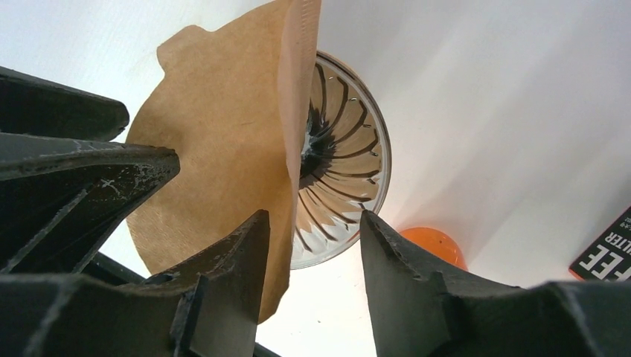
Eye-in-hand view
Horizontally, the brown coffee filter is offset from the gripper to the left.
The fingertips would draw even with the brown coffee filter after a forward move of 0.021 meters.
